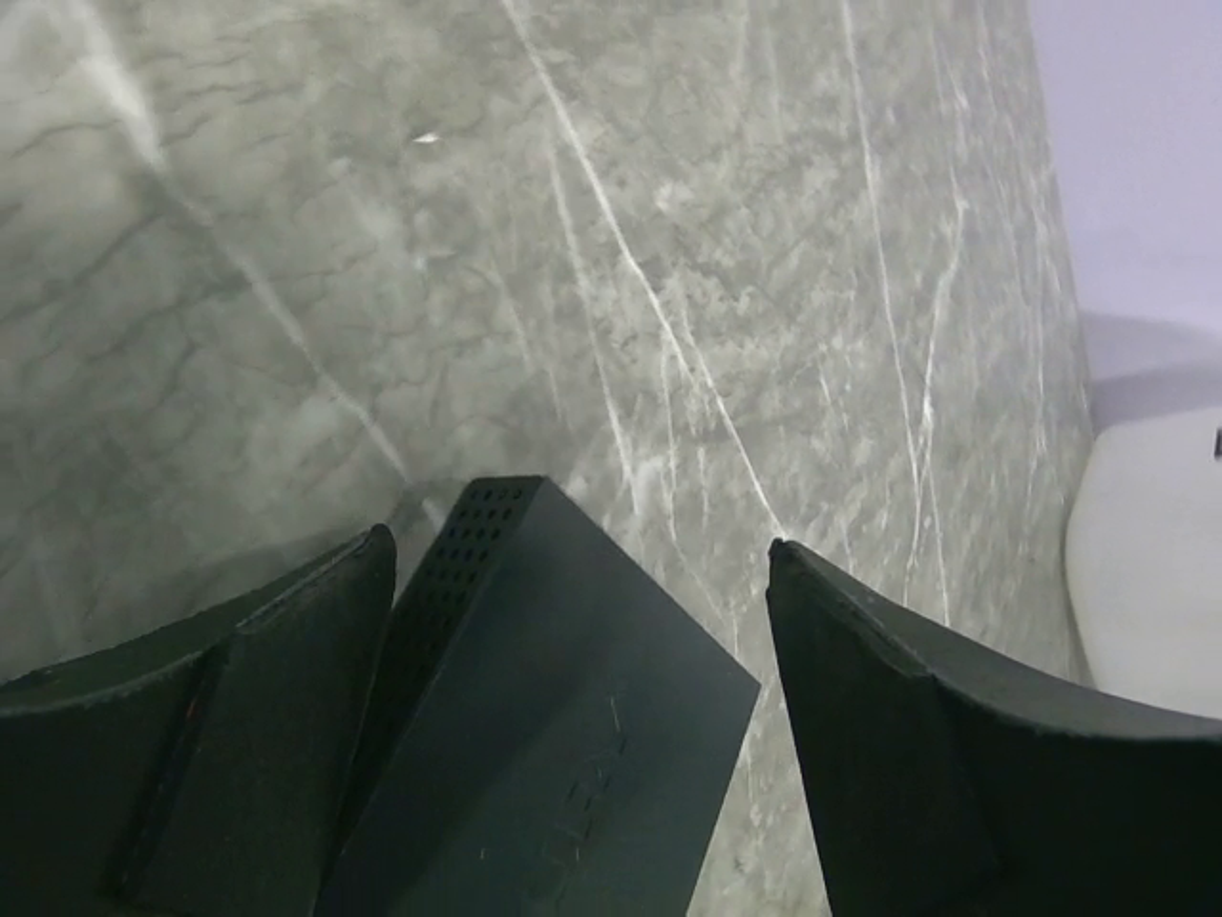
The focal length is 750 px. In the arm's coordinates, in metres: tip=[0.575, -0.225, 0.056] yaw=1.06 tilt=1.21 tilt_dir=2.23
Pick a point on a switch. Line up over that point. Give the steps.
Switch: pixel (552, 763)
Going straight down, the gripper lands at: (553, 552)
Error right in the picture ≈ 0.002 m
Error up in the picture ≈ -0.043 m
Picture right, in the arm's axes = (cos(yaw), sin(yaw)) = (cos(1.06), sin(1.06)) = (0.489, 0.872)
Picture up, in the arm's axes = (-sin(yaw), cos(yaw)) = (-0.872, 0.489)
Move = error right × picture right + error up × picture up = 0.002 × (0.489, 0.872) + (-0.043) × (-0.872, 0.489) = (0.038, -0.019) m
Target = tip + move = (0.575, -0.225) + (0.038, -0.019) = (0.613, -0.244) m
Length of the move = √(0.038² + (-0.019)²) = 0.042 m
Lined up already (within 0.02 m)? 0.042 ≥ 0.02, so no
